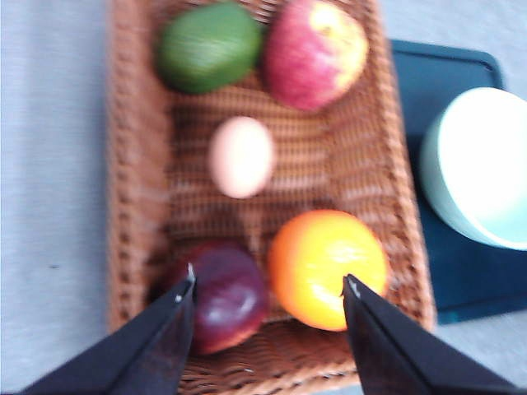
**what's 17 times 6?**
It's 102

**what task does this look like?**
Picking or placing items in a basket

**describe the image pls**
A two-fingered gripper is over a brown woven basket holding round, colorful fruit-like items and an egg-shaped one, with a white rounded container on a dark teal piece beside it.

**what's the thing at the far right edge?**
It's a pale white rounded container, like a cup or bowl.

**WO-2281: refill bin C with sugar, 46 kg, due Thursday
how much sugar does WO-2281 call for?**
It calls for 46 kg of sugar.

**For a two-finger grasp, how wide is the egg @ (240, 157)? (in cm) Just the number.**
4.7

